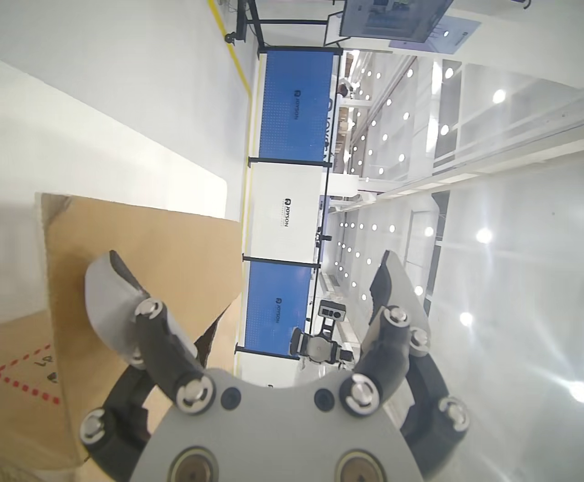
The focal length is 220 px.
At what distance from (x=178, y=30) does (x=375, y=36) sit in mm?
1889

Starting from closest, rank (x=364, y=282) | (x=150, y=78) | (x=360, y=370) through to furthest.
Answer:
1. (x=360, y=370)
2. (x=150, y=78)
3. (x=364, y=282)

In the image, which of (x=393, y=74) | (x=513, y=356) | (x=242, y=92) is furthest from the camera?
(x=393, y=74)

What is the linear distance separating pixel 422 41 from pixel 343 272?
6.197 m

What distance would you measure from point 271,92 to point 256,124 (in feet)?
1.538

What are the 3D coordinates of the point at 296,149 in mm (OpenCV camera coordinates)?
(232, -1285, 2930)

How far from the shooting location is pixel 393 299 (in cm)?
9.4

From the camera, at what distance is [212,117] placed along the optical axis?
185.8 centimetres

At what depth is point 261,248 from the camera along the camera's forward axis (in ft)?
10.358

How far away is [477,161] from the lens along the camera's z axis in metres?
3.480

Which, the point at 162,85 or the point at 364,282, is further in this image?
the point at 364,282

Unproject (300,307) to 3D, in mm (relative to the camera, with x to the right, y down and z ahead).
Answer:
(313, 916, 3210)

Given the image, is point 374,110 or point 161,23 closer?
point 161,23

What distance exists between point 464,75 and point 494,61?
199.6 cm

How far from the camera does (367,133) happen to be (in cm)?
634.8

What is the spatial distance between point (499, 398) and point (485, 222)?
113.49 inches

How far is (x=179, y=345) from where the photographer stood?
0.234 feet

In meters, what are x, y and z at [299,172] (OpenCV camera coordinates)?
(0.277, -0.983, 2.957)

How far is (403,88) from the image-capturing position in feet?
16.605

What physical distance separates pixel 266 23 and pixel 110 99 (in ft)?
8.359

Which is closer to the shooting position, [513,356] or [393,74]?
[513,356]

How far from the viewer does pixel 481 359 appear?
11.358 ft

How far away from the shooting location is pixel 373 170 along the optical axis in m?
6.292
